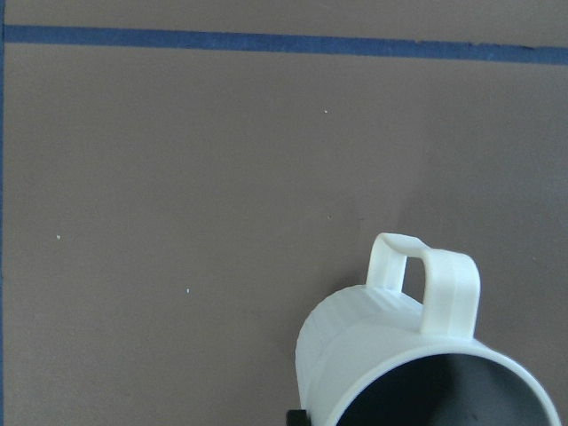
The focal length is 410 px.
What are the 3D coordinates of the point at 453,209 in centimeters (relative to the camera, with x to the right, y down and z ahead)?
(9.6, -0.3, 23.4)

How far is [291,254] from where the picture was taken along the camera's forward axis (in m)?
0.234

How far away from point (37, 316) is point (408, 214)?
218mm

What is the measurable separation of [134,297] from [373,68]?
185 mm

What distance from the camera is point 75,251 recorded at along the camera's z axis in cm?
23.1

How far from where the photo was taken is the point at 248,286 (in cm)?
23.4

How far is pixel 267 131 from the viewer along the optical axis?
0.230 m

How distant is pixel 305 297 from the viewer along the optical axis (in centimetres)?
23.5

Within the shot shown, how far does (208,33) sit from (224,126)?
5.1cm

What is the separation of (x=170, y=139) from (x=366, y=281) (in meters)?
0.136

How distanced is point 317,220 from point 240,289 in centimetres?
5.9

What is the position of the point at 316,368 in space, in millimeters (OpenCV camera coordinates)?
(13, 64, 172)

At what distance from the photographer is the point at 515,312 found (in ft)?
0.779

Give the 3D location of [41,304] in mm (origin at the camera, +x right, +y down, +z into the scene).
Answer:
(-137, 51, 232)

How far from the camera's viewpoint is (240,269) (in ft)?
0.766

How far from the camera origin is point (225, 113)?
0.229 meters

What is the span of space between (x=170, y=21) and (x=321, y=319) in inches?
7.09

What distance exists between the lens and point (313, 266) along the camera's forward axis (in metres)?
0.234
